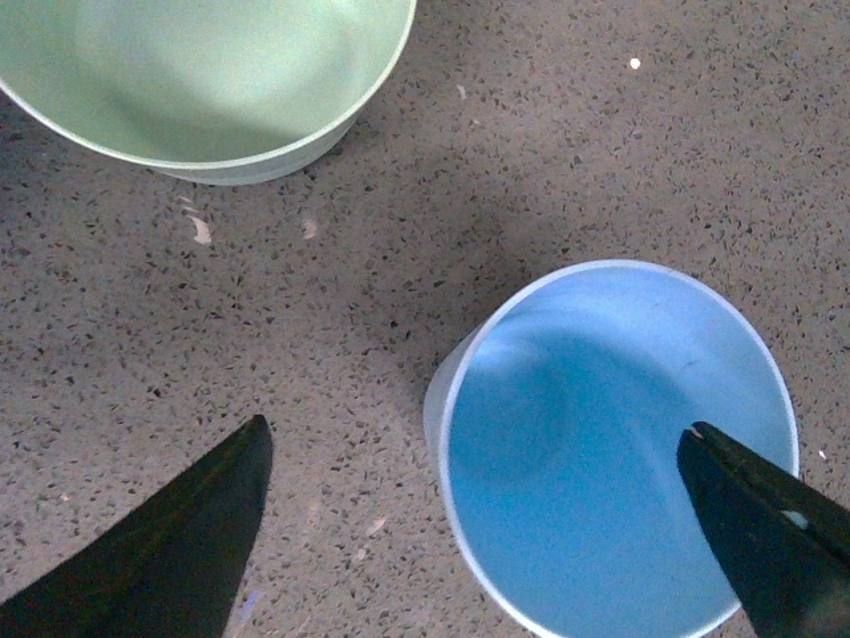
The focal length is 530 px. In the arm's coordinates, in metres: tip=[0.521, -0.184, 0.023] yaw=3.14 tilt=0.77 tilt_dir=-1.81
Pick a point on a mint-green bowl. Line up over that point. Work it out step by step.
Mint-green bowl: pixel (199, 80)
Spot straight below the gripper: (392, 439)
Gap right in the picture ~ -0.071 m
Gap up in the picture ~ 0.116 m
Picture right, in the arm's axes = (cos(yaw), sin(yaw)) = (cos(3.14), sin(3.14)) = (-1.000, 0.002)
Picture up, in the arm's axes = (-sin(yaw), cos(yaw)) = (-0.002, -1.000)
Move = gap right * picture right + gap up * picture up = -0.071 * (-1.000, 0.002) + 0.116 * (-0.002, -1.000) = (0.071, -0.116) m
Goal = tip + move = (0.521, -0.184) + (0.071, -0.116) = (0.592, -0.300) m
Distance to move = sqrt(0.071**2 + (-0.116)**2) = 0.136 m
Already lined up (within 0.02 m)? 0.136 >= 0.02, so no
